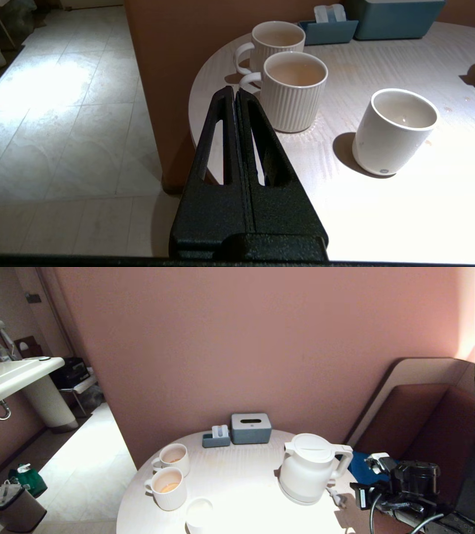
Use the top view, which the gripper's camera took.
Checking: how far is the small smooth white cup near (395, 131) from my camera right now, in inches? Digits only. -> 13.0
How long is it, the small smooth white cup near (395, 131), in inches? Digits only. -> 4.7
